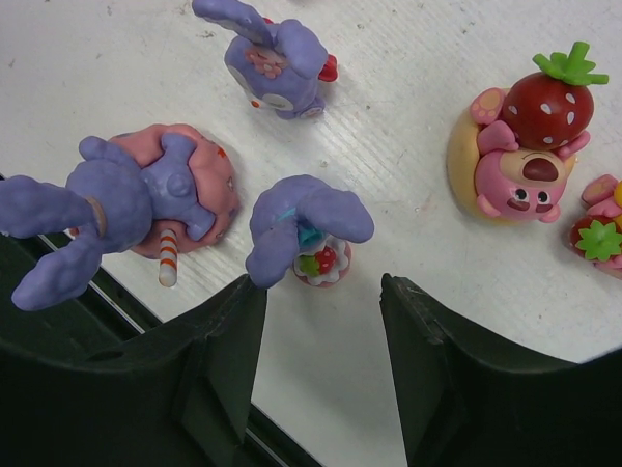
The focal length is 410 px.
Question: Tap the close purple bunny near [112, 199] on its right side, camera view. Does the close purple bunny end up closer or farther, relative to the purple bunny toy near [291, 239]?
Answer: farther

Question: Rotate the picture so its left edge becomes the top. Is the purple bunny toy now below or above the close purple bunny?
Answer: below

